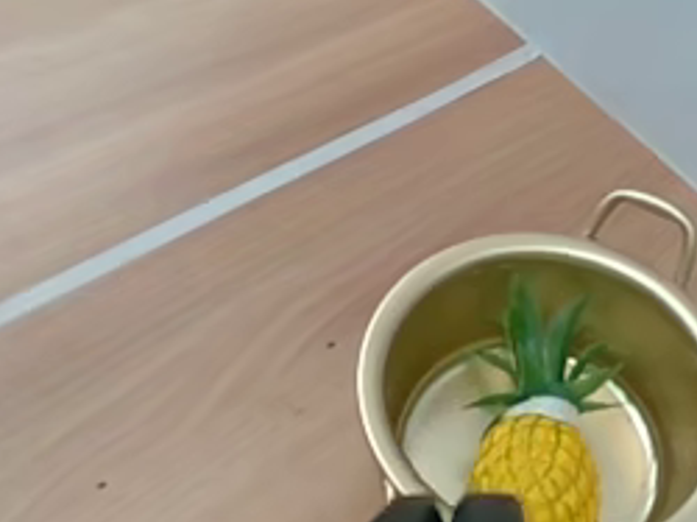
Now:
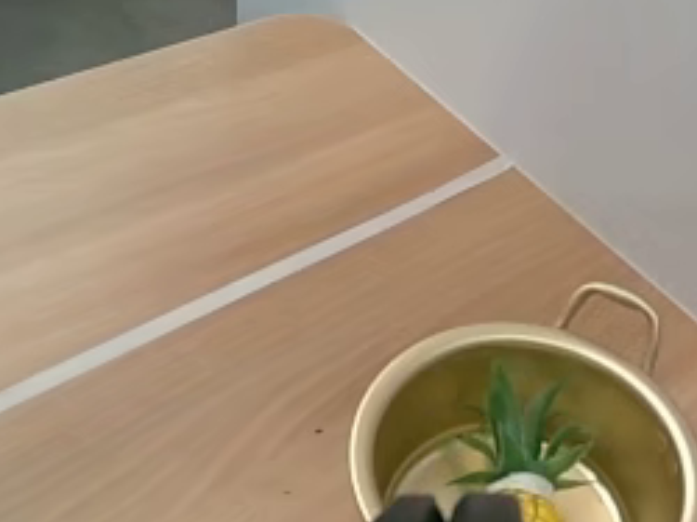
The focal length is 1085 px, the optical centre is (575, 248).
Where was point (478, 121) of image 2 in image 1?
[501, 5]
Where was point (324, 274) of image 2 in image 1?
[338, 176]
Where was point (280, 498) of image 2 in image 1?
[290, 418]
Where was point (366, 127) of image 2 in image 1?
[383, 13]
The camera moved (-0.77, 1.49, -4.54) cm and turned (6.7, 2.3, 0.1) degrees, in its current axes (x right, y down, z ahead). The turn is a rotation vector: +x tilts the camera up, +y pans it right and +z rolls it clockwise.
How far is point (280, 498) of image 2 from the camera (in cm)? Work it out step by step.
Same point in image 1: (290, 418)
Lens distortion: small
Corrected for the turn = (290, 418) rotated by (-6.7, -2.3, -0.1) degrees = (235, 554)
Disparity in y = 554 - 498 = 56 px
Pixels from centre = 554 - 248 = 306 px
Depth = (focal length * move down - pixels from centre * move ahead) / disparity = (1085 * 1.49 - 306 * (-4.54)) / 56 = (1616.65 - (-1389.24)) / 56 = 3005.89 / 56 = 53.7 cm
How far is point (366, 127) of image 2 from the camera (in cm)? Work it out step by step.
Same point in image 1: (383, 13)
Lens distortion: small
Corrected for the turn = (383, 13) rotated by (-6.7, -2.3, -0.1) degrees = (341, 142)
Disparity in x = 341 - 366 = -25 px
Pixels from centre = 341 - 575 = -234 px
Depth = (focal length * move right - pixels from centre * move ahead) / disparity = (1085 * (-0.77) - (-234) * (-4.54)) / (-25) = (-835.45 - 1062.36) / (-25) = -1897.81 / (-25) = 75.9 cm
